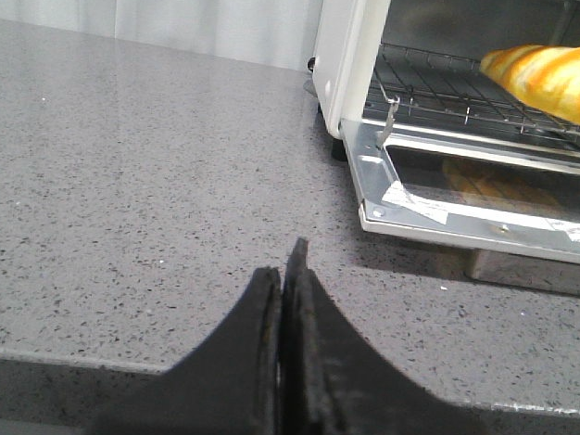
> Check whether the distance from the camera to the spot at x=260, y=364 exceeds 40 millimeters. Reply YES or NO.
YES
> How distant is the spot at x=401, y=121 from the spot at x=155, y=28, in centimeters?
Approximately 48.3 centimeters.
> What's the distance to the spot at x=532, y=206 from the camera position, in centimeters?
The camera is 39.2 centimeters from the spot at x=532, y=206.
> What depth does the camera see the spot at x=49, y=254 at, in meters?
Somewhere near 0.234 meters.
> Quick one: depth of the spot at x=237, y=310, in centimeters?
Close to 9.5 centimeters.
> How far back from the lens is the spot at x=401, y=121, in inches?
Approximately 16.2 inches.
